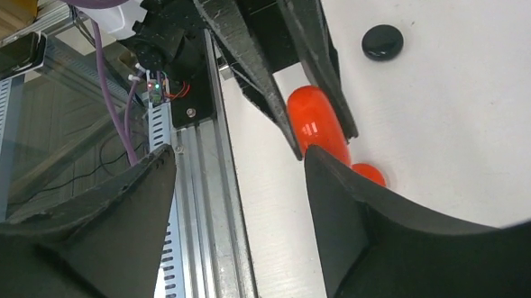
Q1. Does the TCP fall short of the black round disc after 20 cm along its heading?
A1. Yes.

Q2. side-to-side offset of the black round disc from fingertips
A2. 17.3 cm to the right.

